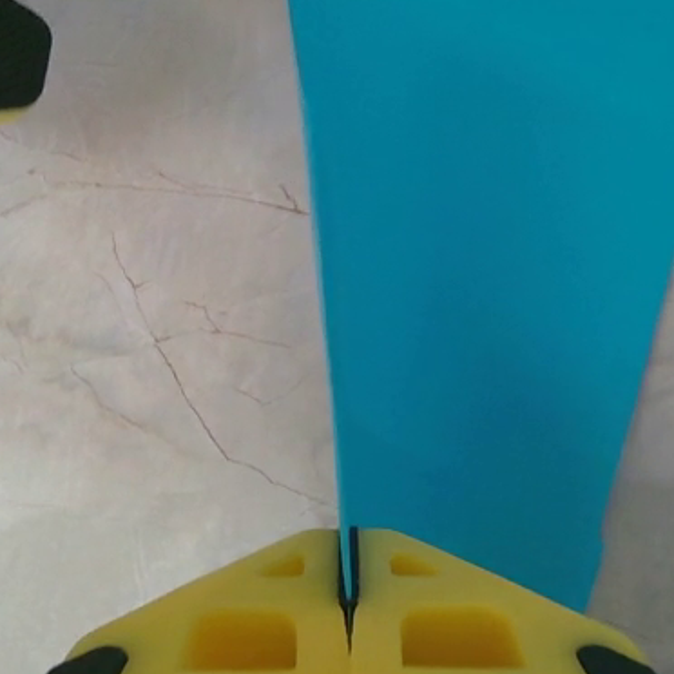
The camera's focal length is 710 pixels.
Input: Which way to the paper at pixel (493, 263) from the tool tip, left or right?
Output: right
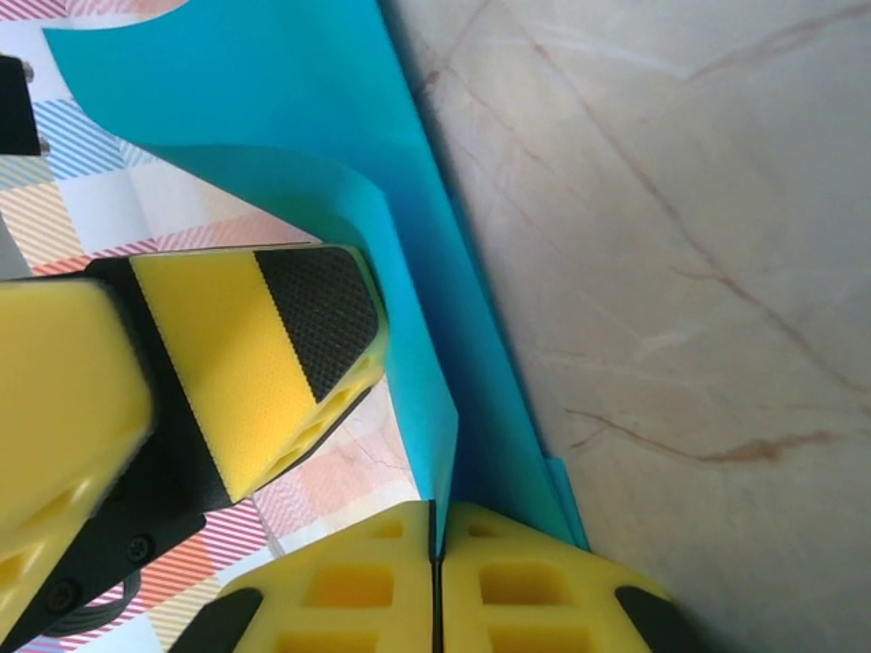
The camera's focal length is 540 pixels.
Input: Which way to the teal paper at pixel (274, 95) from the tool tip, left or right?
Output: left
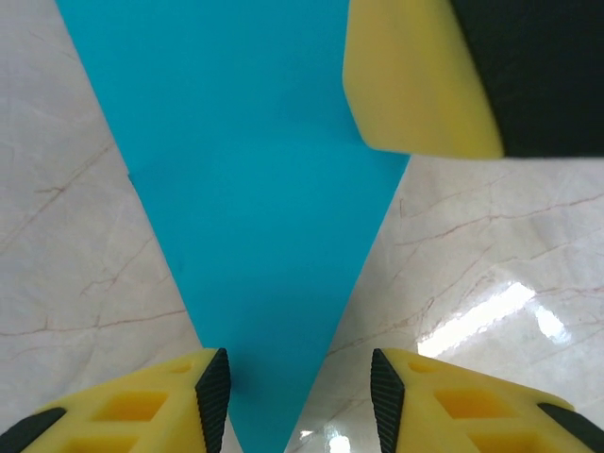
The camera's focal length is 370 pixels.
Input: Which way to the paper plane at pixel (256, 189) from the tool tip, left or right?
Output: left
